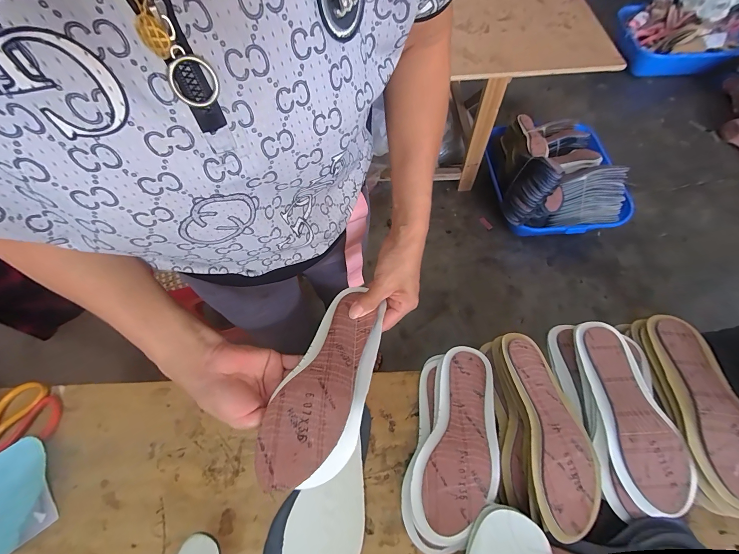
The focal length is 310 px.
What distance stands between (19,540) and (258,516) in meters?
0.332

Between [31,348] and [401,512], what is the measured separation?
3.168 feet

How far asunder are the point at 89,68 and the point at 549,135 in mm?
1849

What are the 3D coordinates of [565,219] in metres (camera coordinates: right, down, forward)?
(0.842, -0.247, 1.342)

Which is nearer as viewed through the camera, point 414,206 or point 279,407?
point 279,407

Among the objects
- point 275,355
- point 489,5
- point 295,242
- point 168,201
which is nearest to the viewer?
point 168,201

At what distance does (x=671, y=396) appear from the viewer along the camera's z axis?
41.9 centimetres

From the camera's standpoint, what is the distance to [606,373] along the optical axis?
17.27 inches

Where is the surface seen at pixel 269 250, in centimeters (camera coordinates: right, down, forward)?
(-8.8, -2.3, 27.5)

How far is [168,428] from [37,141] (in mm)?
486

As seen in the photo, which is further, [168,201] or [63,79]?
[168,201]

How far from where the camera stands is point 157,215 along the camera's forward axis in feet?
0.596

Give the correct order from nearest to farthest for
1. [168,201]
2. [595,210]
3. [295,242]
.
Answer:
[168,201]
[295,242]
[595,210]

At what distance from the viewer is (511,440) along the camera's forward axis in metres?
0.425

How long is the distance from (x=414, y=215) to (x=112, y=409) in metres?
0.565

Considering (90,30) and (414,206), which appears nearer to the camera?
(90,30)

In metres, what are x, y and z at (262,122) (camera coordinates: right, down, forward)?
(-0.057, -0.082, 0.166)

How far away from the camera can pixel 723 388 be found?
16.45 inches

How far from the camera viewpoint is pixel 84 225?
0.181 metres

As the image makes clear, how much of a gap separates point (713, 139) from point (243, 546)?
2925 mm

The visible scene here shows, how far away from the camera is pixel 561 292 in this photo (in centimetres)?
136.4

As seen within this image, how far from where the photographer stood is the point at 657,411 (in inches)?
16.05

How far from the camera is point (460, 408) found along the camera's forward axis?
0.434m
